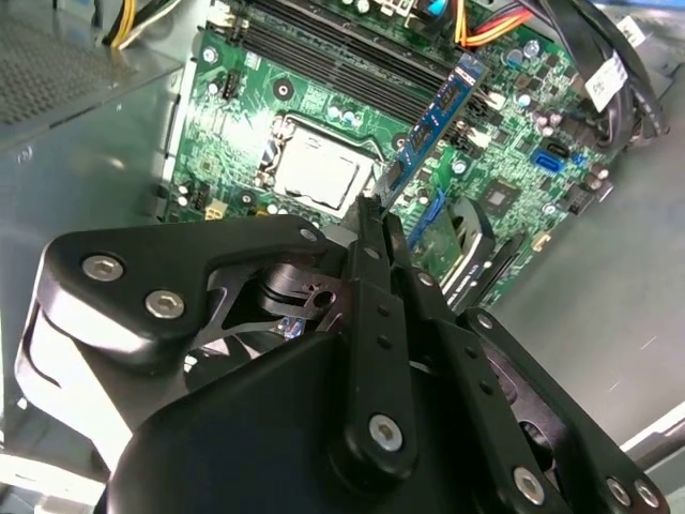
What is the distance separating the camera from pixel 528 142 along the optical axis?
24.5 cm

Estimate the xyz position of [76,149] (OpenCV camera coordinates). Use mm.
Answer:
(-102, -40, 162)

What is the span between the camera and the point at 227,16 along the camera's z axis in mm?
212

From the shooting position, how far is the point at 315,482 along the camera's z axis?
0.198ft

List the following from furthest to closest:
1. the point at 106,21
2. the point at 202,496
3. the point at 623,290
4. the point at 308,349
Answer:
the point at 106,21, the point at 623,290, the point at 308,349, the point at 202,496

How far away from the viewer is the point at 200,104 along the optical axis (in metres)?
0.248

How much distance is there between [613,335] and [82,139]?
25.8cm

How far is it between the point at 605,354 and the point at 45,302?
0.236 meters

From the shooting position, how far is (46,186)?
5.97 inches

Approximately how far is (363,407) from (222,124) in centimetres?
22.5

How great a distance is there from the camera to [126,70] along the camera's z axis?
20.5 centimetres

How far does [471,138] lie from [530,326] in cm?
12.8

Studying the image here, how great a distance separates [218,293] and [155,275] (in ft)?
0.071

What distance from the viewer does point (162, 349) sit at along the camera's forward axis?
0.227 feet

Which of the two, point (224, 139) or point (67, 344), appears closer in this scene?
point (67, 344)

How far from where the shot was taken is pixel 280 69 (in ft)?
0.770

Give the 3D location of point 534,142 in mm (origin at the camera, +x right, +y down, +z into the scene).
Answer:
(113, -65, 247)

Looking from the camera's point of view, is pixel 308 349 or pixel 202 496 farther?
pixel 308 349

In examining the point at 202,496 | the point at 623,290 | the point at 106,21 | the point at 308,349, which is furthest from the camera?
the point at 106,21

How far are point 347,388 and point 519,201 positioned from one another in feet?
0.766

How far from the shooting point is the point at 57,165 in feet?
0.501

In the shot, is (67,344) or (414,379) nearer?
(67,344)

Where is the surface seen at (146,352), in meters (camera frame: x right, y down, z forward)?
(-0.032, 0.016, 0.069)
